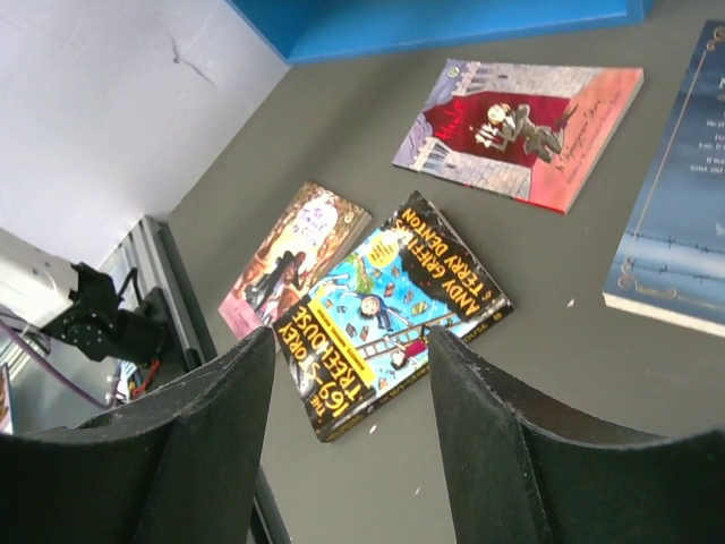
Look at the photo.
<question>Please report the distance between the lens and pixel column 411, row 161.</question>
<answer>46.1 centimetres</answer>
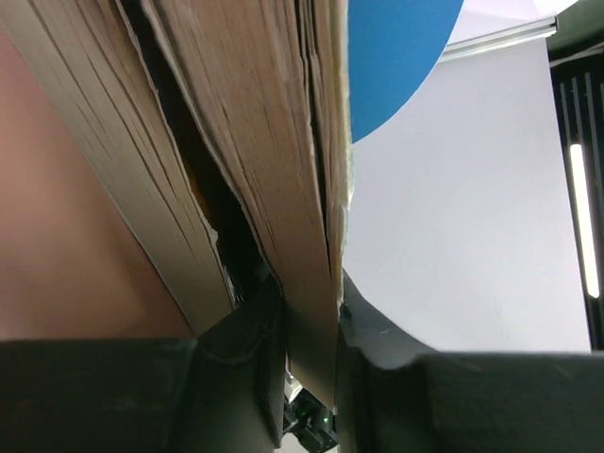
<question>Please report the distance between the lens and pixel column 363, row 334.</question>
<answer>8.1 centimetres</answer>
